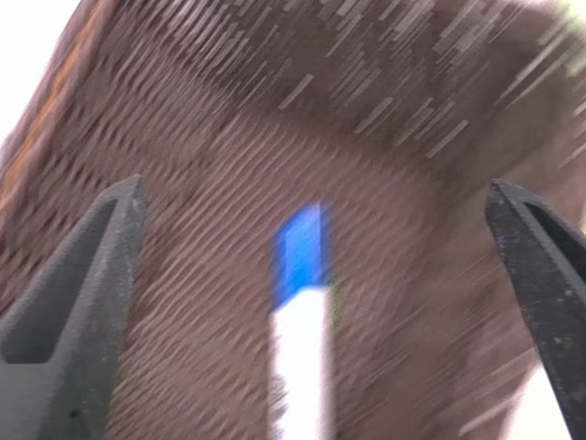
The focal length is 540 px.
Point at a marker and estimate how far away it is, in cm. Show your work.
Location: (300, 380)
Opposite edges: (270, 354), (329, 354)
Size in the image = 329 - 270 = 59 px
True size ~ 2.9 cm
Distance from the camera = focal length * true size / size in the image = 540 * 2.9 / 59 = 26.5 cm
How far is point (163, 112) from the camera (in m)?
0.267
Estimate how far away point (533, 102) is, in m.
0.184
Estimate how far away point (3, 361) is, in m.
0.074
